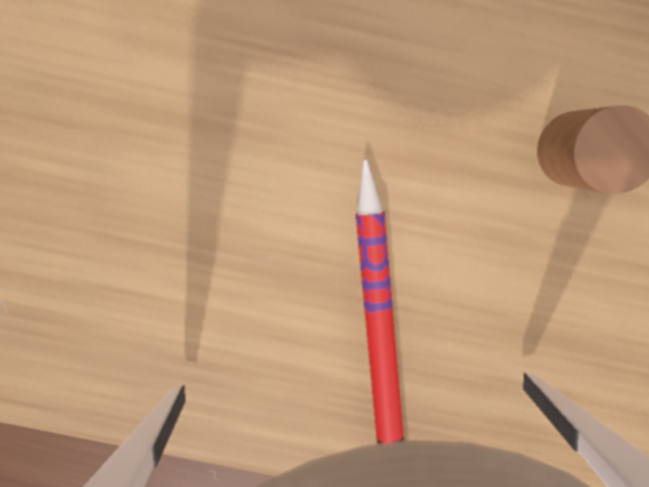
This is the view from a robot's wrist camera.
point (x=640, y=86) camera depth = 5.6in
the cylinder at pixel (x=600, y=149) range from camera = 4.9in
point (x=339, y=192) distance from lens = 5.7in
the cylinder at pixel (x=600, y=149) to point (x=174, y=122) straight line = 3.8in
camera-to-pen at pixel (x=379, y=312) distance = 5.6in
line length point (x=645, y=260) to the pen at pixel (x=379, y=312) = 2.7in
distance from camera to point (x=187, y=266) = 5.8in
